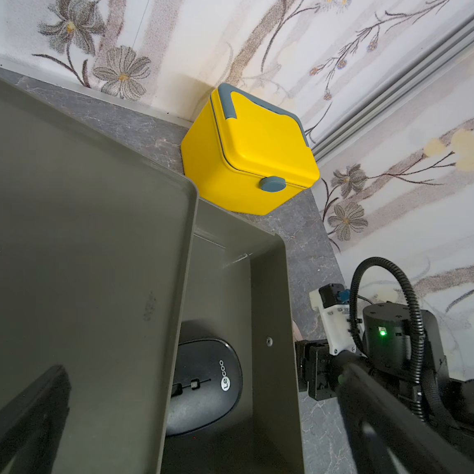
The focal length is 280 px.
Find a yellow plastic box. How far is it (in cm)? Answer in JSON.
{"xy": [248, 156], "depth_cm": 42.4}
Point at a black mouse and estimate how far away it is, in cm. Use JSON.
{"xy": [207, 378], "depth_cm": 21.3}
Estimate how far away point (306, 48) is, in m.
0.582
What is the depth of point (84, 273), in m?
0.167
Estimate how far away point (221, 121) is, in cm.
44.6
